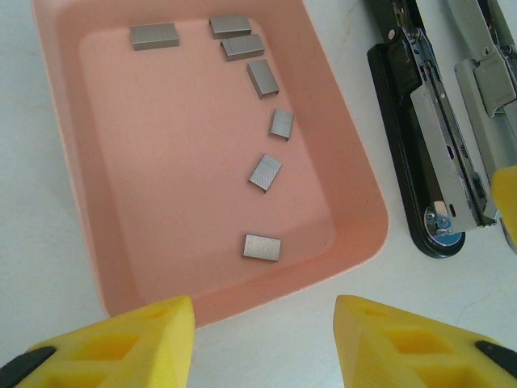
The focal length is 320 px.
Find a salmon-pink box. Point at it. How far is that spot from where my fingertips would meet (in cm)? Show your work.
Where the fingertips would meet: pixel (264, 311), depth ~ 9.4 cm
Salmon-pink box: pixel (178, 162), depth ~ 17.9 cm
Ahead = object depth - fingertip depth = 17.9 - 9.4 = 8.5 cm
Right of the fingertips ~ -4.7 cm
Down from the fingertips ~ -5.3 cm
Distance = sqrt(ahead**2 + right**2 + down**2) = sqrt(8.5**2 + (-4.7)**2 + (-5.3)**2) = 11.1 cm
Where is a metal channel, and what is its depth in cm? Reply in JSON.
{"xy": [436, 145], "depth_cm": 19.4}
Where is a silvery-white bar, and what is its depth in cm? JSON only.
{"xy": [261, 247], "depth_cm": 17.1}
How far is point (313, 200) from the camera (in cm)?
19.0
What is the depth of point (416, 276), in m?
0.20
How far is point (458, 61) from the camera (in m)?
0.25
